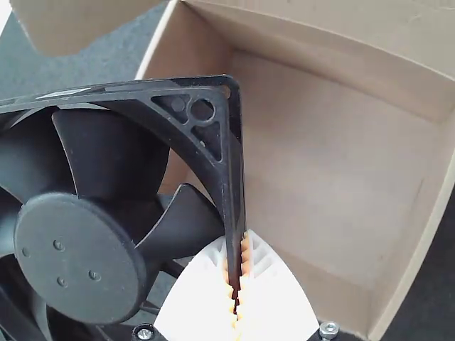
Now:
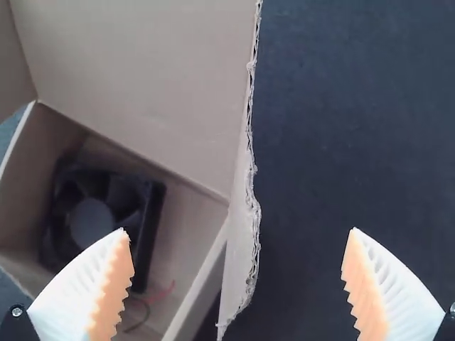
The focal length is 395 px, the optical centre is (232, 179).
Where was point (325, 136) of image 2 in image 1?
out of view
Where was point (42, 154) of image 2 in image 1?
[185, 70]
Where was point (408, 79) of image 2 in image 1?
out of view
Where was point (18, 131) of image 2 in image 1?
[154, 39]
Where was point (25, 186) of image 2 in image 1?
hidden
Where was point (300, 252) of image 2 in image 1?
out of view
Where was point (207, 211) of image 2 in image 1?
[398, 124]
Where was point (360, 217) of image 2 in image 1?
out of view
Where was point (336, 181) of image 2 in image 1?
out of view
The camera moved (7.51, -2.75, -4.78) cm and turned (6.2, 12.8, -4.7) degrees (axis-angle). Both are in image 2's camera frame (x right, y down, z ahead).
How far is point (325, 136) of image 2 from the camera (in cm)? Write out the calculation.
In image 1: out of view, so can't triangulate
Depth by eye ≈ 30.5 cm
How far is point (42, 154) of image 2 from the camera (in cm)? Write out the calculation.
In image 1: (185, 70)
Lens distortion: too large to triangulate
Depth by eye ≈ 28.1 cm
